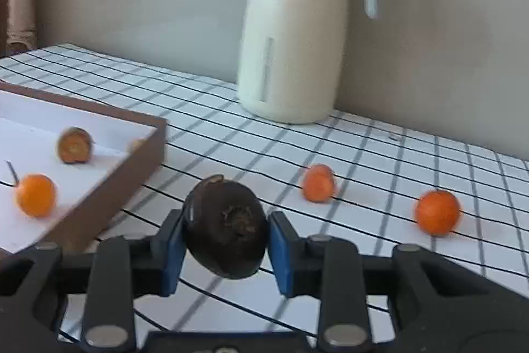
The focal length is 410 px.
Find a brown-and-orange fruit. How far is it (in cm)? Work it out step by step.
Pixel: (74, 145)
Edge pixels: (74, 127), (74, 164)
Size in the image = 164 - 127 = 37 px
Real size ≈ 3.5 cm
Depth = focal length * real size / size in the image = 410 * 3.5 / 37 = 38.8 cm
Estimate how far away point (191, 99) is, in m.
0.572
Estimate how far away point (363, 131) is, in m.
0.526
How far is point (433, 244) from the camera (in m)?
0.309
